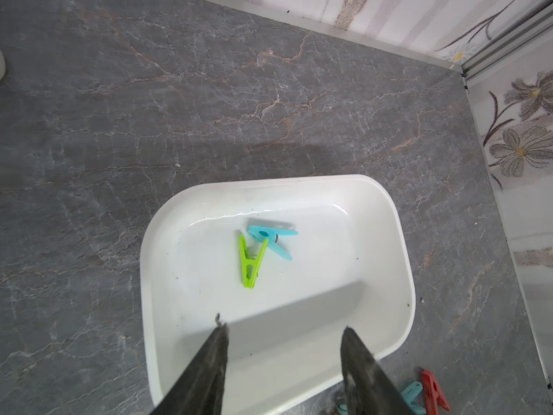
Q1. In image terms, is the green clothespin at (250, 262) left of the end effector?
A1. yes

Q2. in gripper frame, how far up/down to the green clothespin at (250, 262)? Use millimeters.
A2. Move the gripper 60 millimeters down.

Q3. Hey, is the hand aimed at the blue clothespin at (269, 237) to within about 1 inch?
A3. no

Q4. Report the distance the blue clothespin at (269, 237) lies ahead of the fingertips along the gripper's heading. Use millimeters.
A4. 138 millimeters more.

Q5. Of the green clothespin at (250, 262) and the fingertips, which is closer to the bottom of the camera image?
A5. The fingertips are closer to the bottom edge than the green clothespin at (250, 262).

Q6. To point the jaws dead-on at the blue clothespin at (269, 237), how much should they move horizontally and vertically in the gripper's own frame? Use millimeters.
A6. Shift 12 millimeters left and 48 millimeters down.

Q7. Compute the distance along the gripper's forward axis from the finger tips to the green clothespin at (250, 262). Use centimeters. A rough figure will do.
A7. Close to 12 centimeters.

